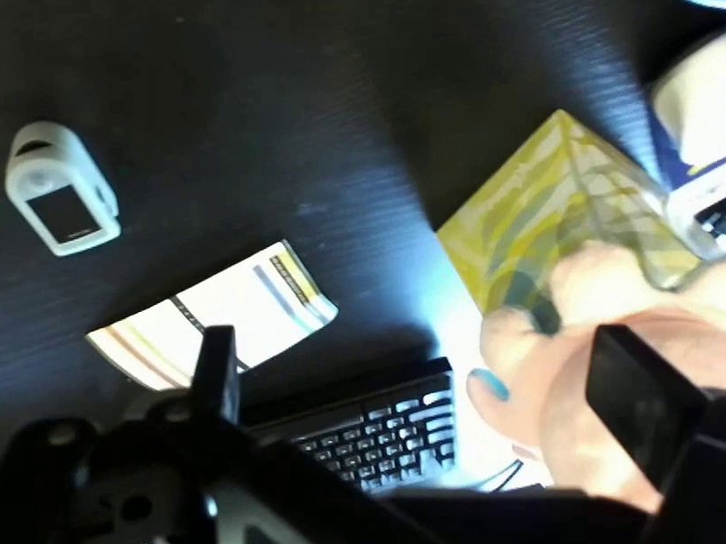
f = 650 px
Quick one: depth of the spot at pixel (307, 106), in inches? 13.8 in
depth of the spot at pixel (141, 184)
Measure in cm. 34.7 cm
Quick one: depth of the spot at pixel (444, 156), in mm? 403 mm
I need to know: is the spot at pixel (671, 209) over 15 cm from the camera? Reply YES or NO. YES
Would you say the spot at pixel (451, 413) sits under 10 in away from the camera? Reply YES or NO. NO
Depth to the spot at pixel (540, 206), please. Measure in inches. 14.7 in
